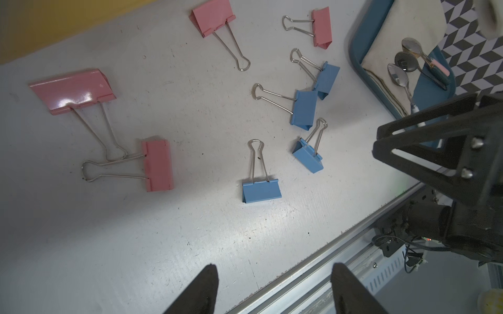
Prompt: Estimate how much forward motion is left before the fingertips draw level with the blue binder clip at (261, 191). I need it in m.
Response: 0.138 m

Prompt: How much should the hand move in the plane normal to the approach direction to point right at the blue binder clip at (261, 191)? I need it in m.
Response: 0.007 m to the left; 0.047 m down

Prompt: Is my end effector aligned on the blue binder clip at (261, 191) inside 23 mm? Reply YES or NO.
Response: NO

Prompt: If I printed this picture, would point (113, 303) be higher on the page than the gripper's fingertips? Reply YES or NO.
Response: NO

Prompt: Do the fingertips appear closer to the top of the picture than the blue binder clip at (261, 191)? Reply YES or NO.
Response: NO

